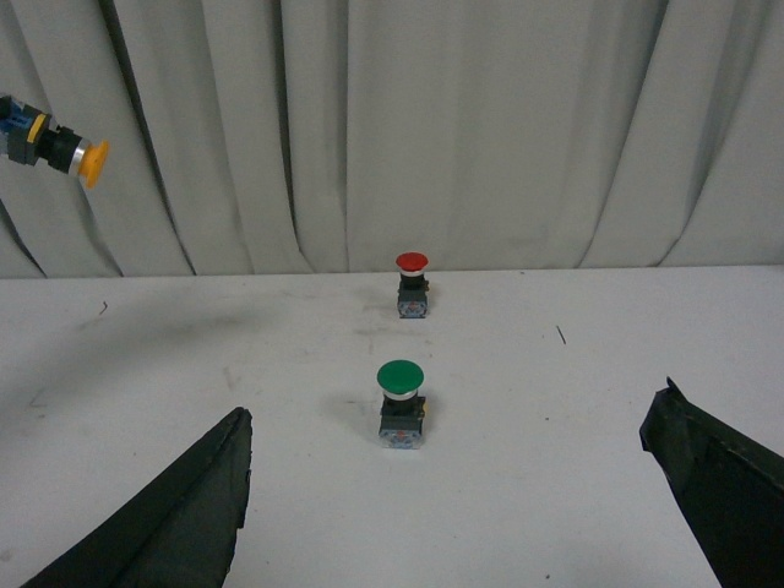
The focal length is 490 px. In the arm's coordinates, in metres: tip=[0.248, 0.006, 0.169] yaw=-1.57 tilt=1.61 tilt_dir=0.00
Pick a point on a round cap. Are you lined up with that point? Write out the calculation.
Round cap: at (93, 158)
Going straight down, the gripper lands: below the picture
Offset right in the picture ≈ -0.222 m
Offset up in the picture ≈ 0.275 m
Picture right, in the arm's axes = (cos(yaw), sin(yaw)) = (cos(-1.57), sin(-1.57)) = (0.001, -1.000)
Picture up, in the arm's axes = (-sin(yaw), cos(yaw)) = (1.000, 0.001)
Move = offset right × picture right + offset up × picture up = -0.222 × (0.001, -1.000) + 0.275 × (1.000, 0.001) = (0.275, 0.222) m
Goal = tip + move = (0.248, 0.006) + (0.275, 0.222) = (0.523, 0.228) m
Distance to move = √(0.275² + 0.222²) = 0.353 m
Lined up (within 0.02 m)? 0.353 ≥ 0.02, so no
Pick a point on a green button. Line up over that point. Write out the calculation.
Green button: at (401, 376)
Going straight down, the gripper lands: below the picture
Offset right in the picture ≈ -0.006 m
Offset up in the picture ≈ 0.256 m
Picture right, in the arm's axes = (cos(yaw), sin(yaw)) = (cos(-1.57), sin(-1.57)) = (0.001, -1.000)
Picture up, in the arm's axes = (-sin(yaw), cos(yaw)) = (1.000, 0.001)
Move = offset right × picture right + offset up × picture up = -0.006 × (0.001, -1.000) + 0.256 × (1.000, 0.001) = (0.256, 0.006) m
Goal = tip + move = (0.248, 0.006) + (0.256, 0.006) = (0.504, 0.012) m
Distance to move = √(0.256² + 0.006²) = 0.256 m
Lined up before the move (within 0.02 m)? 0.256 ≥ 0.02, so no
